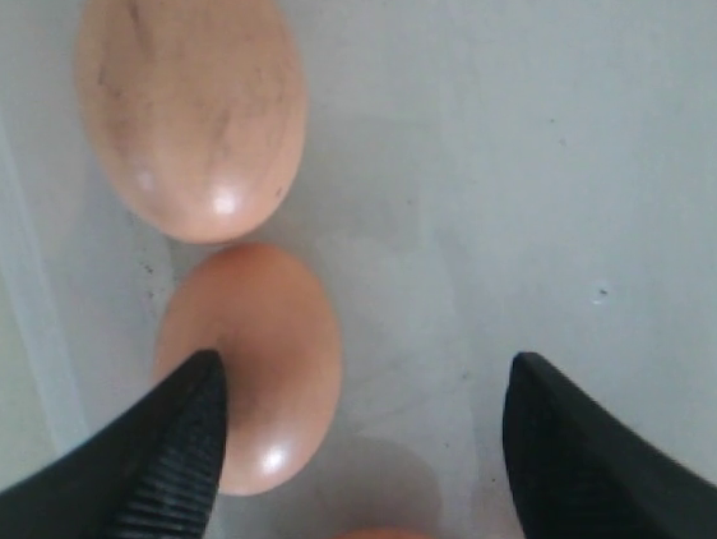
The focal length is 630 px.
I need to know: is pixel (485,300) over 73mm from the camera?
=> Yes
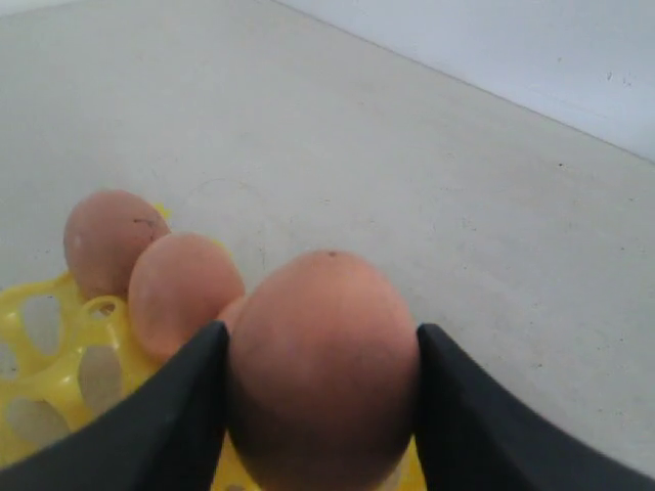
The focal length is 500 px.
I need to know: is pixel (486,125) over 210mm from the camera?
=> Yes
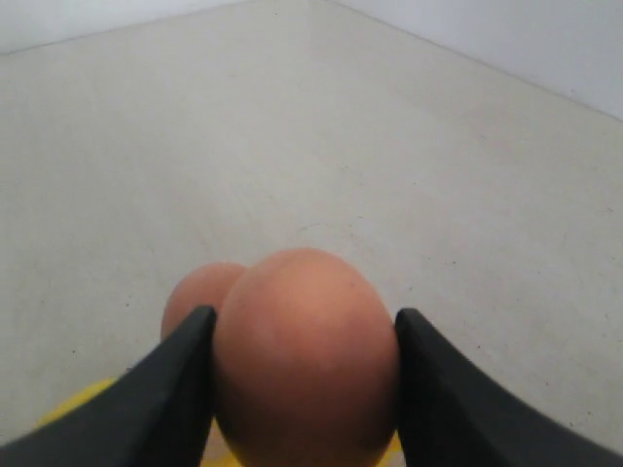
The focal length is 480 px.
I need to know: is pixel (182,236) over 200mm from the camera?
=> Yes
